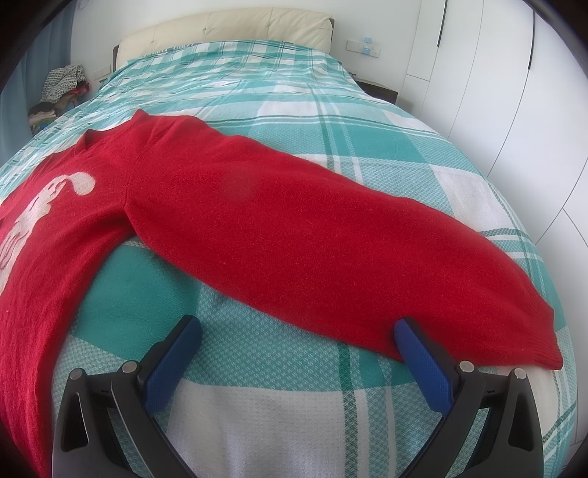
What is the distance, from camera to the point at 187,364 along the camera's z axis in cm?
7.3

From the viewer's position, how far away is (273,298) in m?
0.10

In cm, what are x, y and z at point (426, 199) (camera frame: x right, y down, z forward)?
(9.7, -4.0, 14.8)

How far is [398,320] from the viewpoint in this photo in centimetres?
9.2

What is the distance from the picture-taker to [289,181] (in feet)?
0.40

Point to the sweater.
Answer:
(257,220)

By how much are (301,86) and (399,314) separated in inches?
20.19

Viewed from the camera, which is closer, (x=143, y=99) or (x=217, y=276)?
(x=217, y=276)

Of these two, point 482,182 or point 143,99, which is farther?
point 143,99

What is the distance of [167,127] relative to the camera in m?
0.20

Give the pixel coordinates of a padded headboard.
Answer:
(235, 26)

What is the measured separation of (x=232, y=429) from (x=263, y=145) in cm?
19.3

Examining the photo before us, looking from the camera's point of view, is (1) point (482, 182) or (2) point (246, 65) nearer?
(1) point (482, 182)

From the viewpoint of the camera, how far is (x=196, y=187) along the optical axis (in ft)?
0.41

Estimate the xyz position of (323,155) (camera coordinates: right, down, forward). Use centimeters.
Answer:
(2.2, -8.1, 17.6)

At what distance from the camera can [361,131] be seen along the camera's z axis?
0.677ft

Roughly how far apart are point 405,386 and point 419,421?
0.060ft

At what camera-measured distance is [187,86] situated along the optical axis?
0.52 m

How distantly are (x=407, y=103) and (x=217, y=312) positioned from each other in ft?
6.15

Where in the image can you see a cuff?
(540,342)
